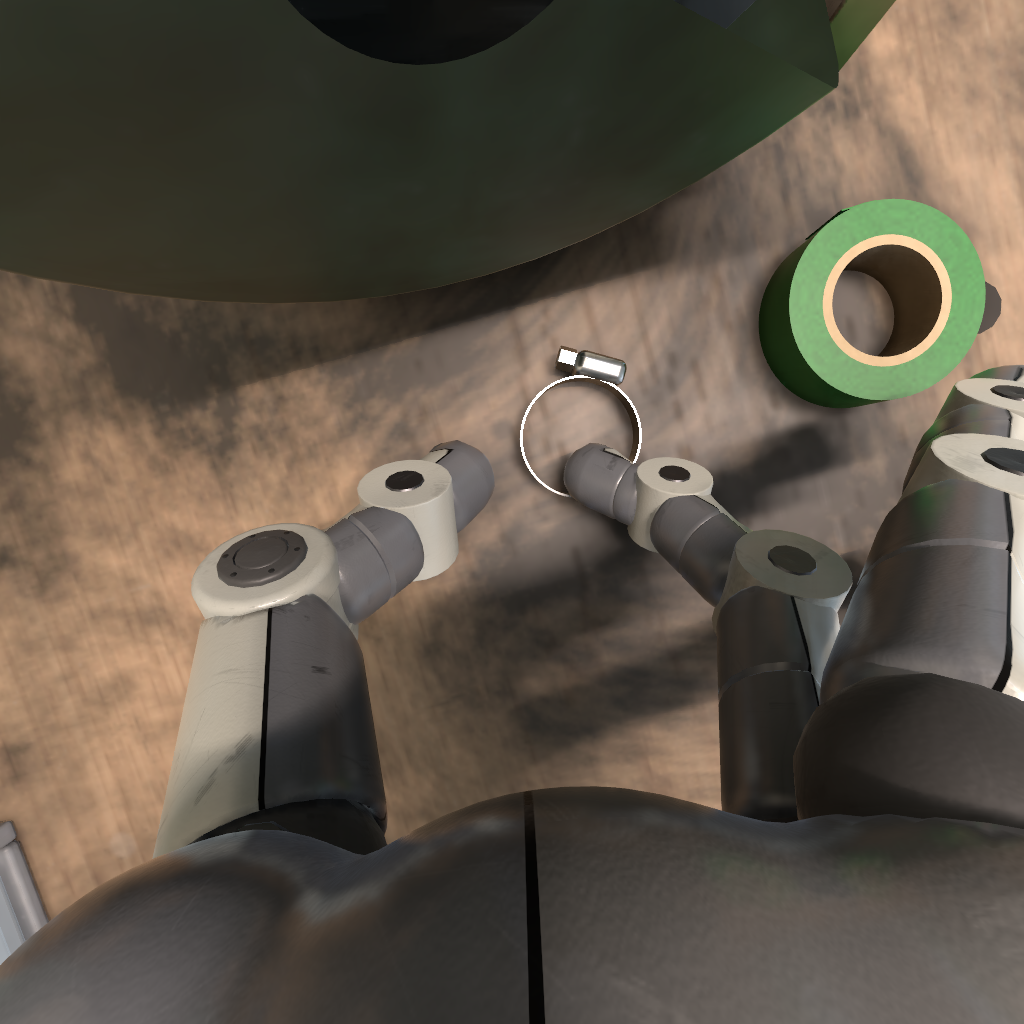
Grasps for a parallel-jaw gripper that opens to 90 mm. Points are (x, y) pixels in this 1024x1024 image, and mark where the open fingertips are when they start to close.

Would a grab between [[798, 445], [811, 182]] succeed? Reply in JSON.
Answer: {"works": true}

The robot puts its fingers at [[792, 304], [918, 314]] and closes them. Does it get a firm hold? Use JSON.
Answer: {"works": false, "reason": "too_narrow"}

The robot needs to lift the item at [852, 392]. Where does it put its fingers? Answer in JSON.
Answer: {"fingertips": [[806, 199], [898, 427]]}

